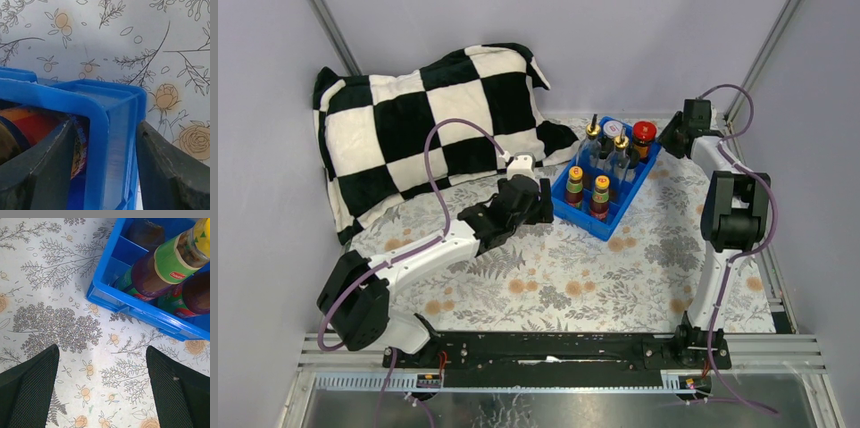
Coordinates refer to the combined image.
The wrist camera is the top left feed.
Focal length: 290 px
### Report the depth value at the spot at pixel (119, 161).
~18.2 cm

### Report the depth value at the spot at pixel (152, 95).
~21.6 cm

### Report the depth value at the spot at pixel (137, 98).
~19.7 cm

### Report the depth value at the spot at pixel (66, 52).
~24.0 cm

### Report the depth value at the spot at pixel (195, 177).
~7.6 cm

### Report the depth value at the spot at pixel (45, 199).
~8.3 cm

